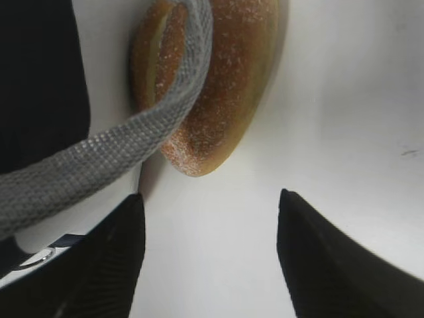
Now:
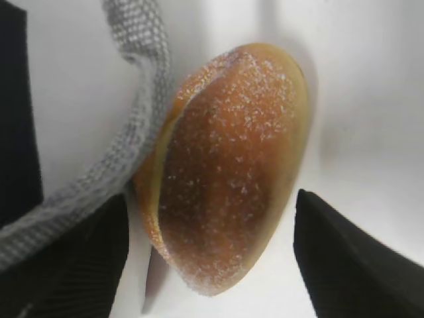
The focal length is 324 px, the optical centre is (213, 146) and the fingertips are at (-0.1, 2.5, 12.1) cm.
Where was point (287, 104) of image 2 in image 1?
out of view
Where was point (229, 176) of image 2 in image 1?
[217, 48]
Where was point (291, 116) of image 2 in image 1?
[266, 10]
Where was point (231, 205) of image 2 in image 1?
[219, 74]
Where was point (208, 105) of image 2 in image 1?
out of view
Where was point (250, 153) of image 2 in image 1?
[233, 30]
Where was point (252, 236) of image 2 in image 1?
[235, 105]
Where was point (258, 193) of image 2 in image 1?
[239, 66]
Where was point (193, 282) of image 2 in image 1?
[184, 153]
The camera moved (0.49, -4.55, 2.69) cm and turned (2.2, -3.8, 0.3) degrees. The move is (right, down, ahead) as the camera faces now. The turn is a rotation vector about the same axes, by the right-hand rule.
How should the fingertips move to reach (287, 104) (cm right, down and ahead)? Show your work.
Same point in image 1: out of view, so can't triangulate
Estimated depth ≈ 12.1 cm
Right of the camera = (x − centre x) × depth / focal length = (287 − 213) × 12.1 / 324 = 2.8 cm
Down from the camera = (y − centre y) × depth / focal length = (104 − 146) × 12.1 / 324 = -1.6 cm
Offset = (right, down, depth) − fingertips = (2.8, -1.6, 12.1) − (-0.1, 2.5, 12.1) = (2.9, -4.1, 0.0) cm
Between the fingers? no
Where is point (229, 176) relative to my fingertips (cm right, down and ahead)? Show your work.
Same point in image 1: (217, 48)
Lens distortion: small
Without the rotation = (217, 48) rotated by (-2.2, 3.8, -0.3) degrees = (238, 61)
Parallax in y = 61 − 176 = -115 px
Pixels from centre = 61 − 146 = -85 px
Depth = (focal length × move down − pixels from centre × move ahead) / parallax = (324 × (-4.55) − (-85) × 2.69) / (-115) = (-1474.2 − (-228.65)) / (-115) = -1245.55 / (-115) = 10.8 cm
Right of the camera = (x − centre x) × depth / focal length = (229 − 213) × 10.8 / 324 = 0.5 cm
Down from the camera = (y − centre y) × depth / focal length = (176 − 146) × 10.8 / 324 = 1.0 cm
Offset = (right, down, depth) − fingertips = (0.5, 1.0, 10.8) − (-0.1, 2.5, 12.1) = (0.6, -1.5, -1.3) cm
Between the fingers? no
